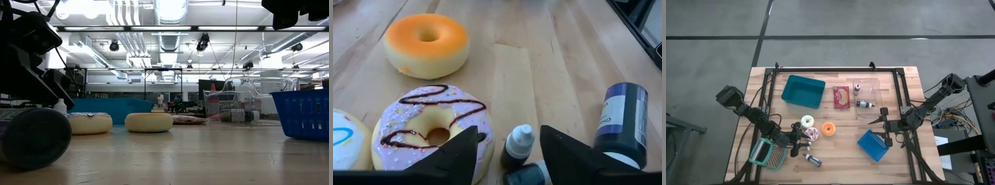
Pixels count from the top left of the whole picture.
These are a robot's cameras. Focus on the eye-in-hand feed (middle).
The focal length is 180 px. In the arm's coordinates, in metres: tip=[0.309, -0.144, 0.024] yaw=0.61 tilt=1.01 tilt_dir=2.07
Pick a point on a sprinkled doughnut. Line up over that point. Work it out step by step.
Sprinkled doughnut: at (433, 130)
Where the gripper would land: (509, 134)
Gap right in the image: about -0.050 m
Gap up in the image: about 0.013 m
Image right, in the arm's axes = (cos(yaw), sin(yaw)) = (cos(0.61), sin(0.61)) = (0.820, 0.573)
Image up, in the arm's axes = (-sin(yaw), cos(yaw)) = (-0.573, 0.820)
Move = gap right * image right + gap up * image up = -0.050 * (0.820, 0.573) + 0.013 * (-0.573, 0.820) = (-0.048, -0.018) m
Goal = tip + move = (0.309, -0.144) + (-0.048, -0.018) = (0.261, -0.162) m
Distance to move = sqrt((-0.048)^2 + (-0.018)^2) = 0.051 m
Lined up already (within 0.02 m)? 0.051 >= 0.02, so no
